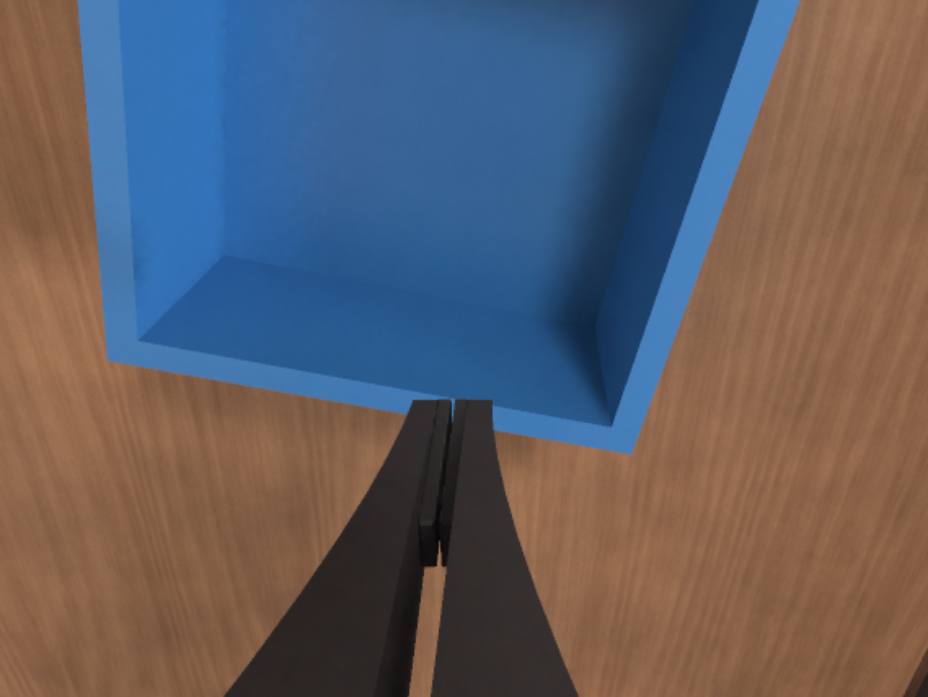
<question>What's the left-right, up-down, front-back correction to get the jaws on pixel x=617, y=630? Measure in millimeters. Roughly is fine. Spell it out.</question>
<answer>right: fifty-seven millimetres, down: one hundred eighty-seven millimetres, forward: ninety-six millimetres</answer>
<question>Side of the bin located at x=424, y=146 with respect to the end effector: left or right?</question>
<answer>left</answer>
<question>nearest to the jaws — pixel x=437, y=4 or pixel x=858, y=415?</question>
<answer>pixel x=437, y=4</answer>
